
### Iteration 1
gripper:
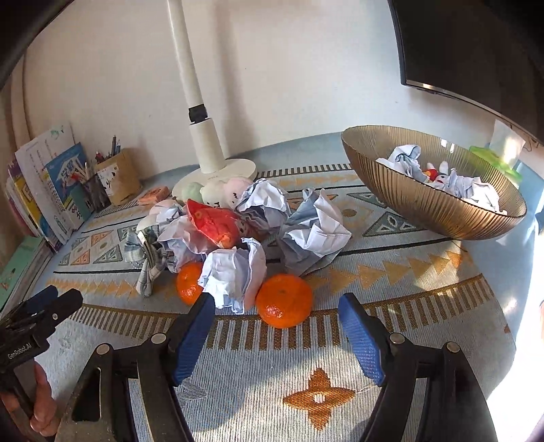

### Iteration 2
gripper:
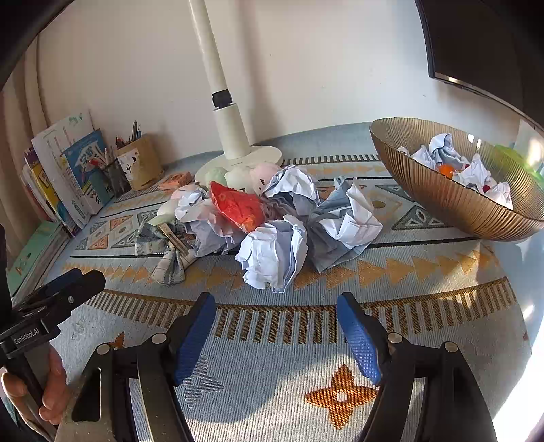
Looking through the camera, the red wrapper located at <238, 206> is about 156 mm away.
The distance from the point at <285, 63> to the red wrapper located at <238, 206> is 335 mm.
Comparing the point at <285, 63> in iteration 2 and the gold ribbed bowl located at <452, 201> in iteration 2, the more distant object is the point at <285, 63> in iteration 2.
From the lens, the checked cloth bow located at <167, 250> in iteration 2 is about 216 mm away.
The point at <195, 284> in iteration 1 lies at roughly 156 mm from the camera.
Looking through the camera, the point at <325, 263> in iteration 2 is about 164 mm away.
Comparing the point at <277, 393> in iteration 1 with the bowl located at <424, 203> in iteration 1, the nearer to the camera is the point at <277, 393> in iteration 1.
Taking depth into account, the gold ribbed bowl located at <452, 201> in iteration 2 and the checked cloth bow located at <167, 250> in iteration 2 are 283 mm apart.
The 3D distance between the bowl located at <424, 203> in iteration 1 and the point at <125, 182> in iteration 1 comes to 534 mm.
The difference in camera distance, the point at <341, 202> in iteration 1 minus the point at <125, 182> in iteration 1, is -122 mm.
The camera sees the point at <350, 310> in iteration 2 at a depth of 93 mm.
